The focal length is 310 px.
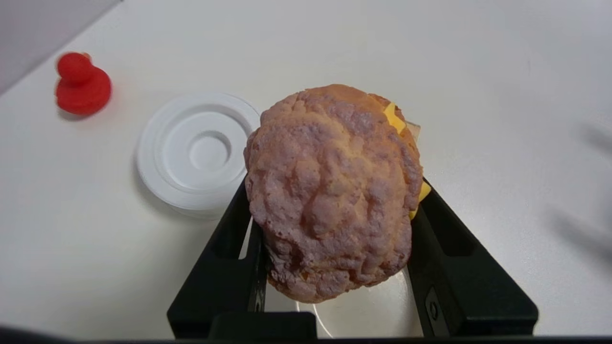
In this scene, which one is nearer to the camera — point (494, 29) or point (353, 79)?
point (353, 79)

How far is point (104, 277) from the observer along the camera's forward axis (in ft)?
0.821

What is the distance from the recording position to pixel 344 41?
1.129 feet

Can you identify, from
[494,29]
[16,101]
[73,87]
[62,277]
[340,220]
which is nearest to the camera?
[340,220]

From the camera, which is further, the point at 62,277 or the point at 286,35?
the point at 286,35

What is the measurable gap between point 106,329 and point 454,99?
0.380m

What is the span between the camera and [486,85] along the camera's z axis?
0.332 m

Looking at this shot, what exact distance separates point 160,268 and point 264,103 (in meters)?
0.178

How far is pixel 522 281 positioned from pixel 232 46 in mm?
360

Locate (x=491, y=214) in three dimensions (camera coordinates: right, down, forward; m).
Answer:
(0.174, 0.041, 0.282)

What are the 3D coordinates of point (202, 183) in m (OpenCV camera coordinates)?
(-0.080, 0.011, 0.248)

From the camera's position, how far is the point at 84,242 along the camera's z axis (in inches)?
10.22

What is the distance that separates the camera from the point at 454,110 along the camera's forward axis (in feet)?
1.045

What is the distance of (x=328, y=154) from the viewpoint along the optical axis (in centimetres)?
8.0

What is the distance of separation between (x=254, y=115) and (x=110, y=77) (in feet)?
0.569

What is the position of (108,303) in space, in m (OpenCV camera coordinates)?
(-0.155, 0.107, 0.243)

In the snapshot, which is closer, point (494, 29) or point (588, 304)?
point (588, 304)

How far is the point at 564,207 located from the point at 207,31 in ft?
1.330

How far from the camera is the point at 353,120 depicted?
0.085m

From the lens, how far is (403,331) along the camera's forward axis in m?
0.244

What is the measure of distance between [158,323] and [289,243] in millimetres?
216

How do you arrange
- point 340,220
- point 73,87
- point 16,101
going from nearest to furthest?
point 340,220
point 73,87
point 16,101

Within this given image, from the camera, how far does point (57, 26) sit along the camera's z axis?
31.2 centimetres
